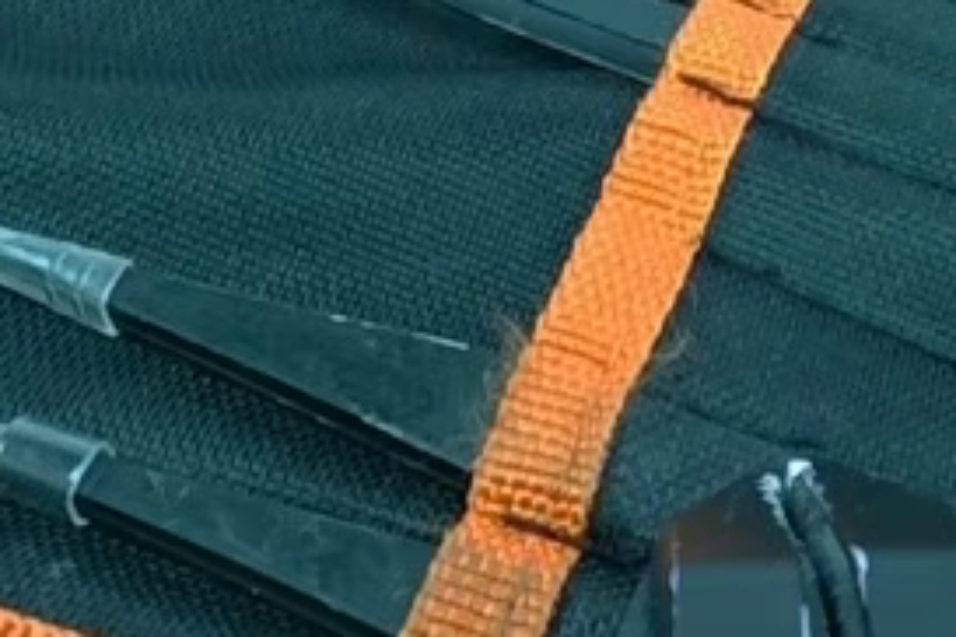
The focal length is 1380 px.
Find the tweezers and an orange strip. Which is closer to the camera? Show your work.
Tweezers: at (611, 26), depth: about 14.5 cm
Orange strip: at (488, 603), depth: about 10.3 cm
Depths: 10.3 < 14.5
Answer: orange strip
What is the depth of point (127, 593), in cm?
10.5
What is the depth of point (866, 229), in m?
0.129
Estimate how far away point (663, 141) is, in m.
0.134
